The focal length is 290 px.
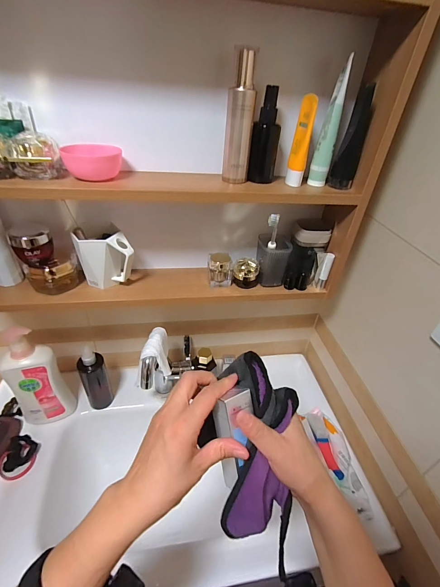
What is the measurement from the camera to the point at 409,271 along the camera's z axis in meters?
0.495

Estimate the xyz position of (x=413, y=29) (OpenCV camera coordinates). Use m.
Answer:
(0.246, -0.335, 0.372)

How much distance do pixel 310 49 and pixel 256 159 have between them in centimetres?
17.3

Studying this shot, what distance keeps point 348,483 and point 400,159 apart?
61.7 centimetres

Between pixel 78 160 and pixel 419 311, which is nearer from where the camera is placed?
pixel 78 160

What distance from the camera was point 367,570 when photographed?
27.9cm

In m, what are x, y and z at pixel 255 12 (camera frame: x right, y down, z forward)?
(0.050, -0.403, 0.422)

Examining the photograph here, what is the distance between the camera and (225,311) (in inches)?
30.14

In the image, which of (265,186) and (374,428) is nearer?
(265,186)

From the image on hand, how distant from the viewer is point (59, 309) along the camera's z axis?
2.122 feet

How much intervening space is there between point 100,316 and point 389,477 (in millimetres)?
689

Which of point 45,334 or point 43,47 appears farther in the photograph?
point 45,334

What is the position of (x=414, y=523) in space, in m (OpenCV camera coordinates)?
(0.336, 0.396, 0.506)

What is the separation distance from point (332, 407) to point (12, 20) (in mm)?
925

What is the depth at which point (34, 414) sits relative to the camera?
0.659m

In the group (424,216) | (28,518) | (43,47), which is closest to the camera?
(43,47)

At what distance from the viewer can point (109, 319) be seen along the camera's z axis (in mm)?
710

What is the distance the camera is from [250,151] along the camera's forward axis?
470 mm

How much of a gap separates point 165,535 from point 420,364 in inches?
26.34

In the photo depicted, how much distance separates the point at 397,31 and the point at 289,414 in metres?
0.515

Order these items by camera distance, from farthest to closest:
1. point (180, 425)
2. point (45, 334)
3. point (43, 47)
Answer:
point (45, 334) > point (43, 47) > point (180, 425)

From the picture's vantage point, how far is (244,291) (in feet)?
1.925

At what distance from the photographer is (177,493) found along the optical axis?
0.860ft
